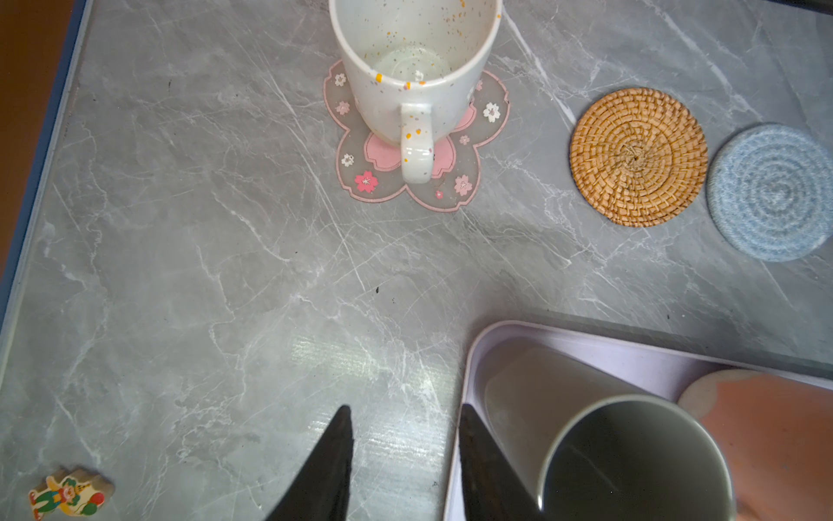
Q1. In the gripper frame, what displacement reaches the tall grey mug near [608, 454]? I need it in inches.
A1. In the end effector's own frame, reaching the tall grey mug near [608, 454] takes a move of 4.9 in to the right, 3.7 in down and 1.8 in forward.

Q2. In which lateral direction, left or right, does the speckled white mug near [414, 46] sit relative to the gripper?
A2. Confirmed: right.

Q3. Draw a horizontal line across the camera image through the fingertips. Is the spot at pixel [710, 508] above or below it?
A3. In the camera image, the spot at pixel [710, 508] is below the fingertips.

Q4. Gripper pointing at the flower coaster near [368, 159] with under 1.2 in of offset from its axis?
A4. No

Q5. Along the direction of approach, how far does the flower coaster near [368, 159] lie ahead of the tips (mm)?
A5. Approx. 189 mm.

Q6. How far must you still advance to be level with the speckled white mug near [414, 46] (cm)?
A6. Approx. 21.8 cm.

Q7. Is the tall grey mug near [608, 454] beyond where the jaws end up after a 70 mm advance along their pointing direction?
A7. No

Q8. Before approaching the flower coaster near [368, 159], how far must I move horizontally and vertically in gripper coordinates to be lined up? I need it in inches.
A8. Go 1.1 in to the left and 1.8 in up.

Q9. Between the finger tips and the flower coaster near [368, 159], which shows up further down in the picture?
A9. The finger tips are further down in the picture.

